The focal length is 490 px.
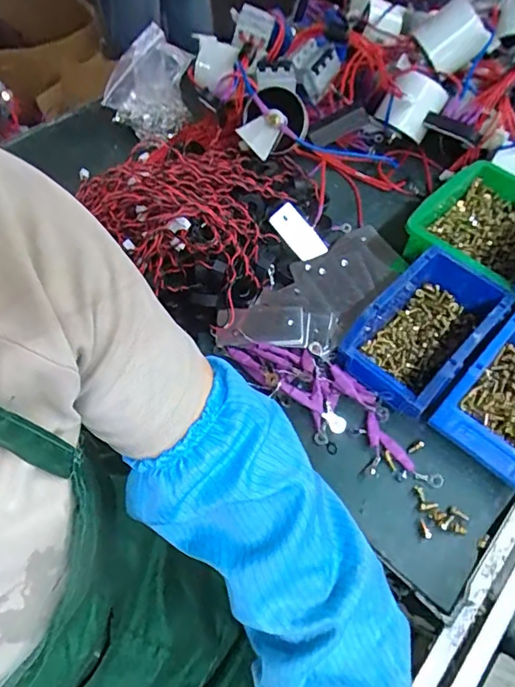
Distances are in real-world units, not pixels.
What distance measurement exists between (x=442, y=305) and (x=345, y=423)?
183 millimetres

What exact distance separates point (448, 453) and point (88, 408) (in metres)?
0.35

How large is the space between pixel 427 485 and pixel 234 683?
0.834 feet

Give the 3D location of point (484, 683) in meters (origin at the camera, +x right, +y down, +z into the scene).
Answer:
(0.180, 0.269, 0.385)

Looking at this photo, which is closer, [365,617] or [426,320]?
[365,617]

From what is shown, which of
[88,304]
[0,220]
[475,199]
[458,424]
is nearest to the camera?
[0,220]

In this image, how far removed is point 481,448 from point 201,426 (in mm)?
290

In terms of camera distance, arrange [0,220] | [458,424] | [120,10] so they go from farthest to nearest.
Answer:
[120,10]
[458,424]
[0,220]

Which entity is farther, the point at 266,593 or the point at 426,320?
the point at 426,320

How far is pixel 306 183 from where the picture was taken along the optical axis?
64.1 cm

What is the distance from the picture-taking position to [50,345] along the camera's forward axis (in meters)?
0.21

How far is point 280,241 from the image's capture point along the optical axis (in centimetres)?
57.1

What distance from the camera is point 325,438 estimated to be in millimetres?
468

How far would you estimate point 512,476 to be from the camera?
434 millimetres

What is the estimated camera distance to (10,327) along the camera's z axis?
0.646ft

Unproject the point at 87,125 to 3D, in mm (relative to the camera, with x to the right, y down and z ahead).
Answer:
(-263, -337, 753)

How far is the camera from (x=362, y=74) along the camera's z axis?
0.73 meters

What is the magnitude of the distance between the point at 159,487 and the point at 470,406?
1.045ft

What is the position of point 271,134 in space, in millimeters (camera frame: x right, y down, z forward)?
(17, -260, 606)

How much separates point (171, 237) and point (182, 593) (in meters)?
0.35

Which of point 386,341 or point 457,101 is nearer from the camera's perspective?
point 386,341

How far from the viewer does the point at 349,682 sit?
309mm

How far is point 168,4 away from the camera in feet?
4.29
